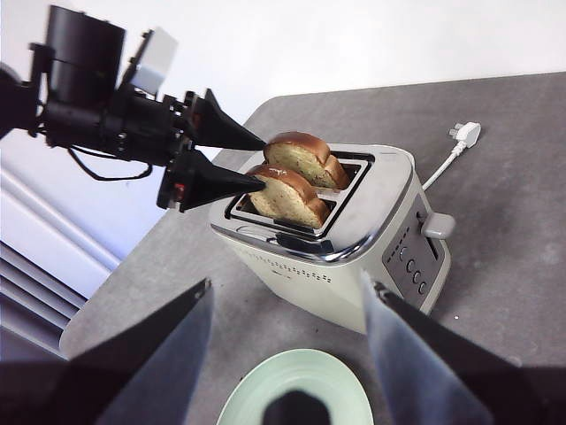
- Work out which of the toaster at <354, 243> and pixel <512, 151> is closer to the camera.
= toaster at <354, 243>
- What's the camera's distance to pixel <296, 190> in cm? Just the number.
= 40.1
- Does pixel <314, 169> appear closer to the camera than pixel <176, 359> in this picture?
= no
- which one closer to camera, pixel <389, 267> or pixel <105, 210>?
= pixel <389, 267>
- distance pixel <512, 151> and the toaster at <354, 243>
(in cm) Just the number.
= 35.4
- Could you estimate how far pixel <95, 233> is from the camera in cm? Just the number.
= 144.0
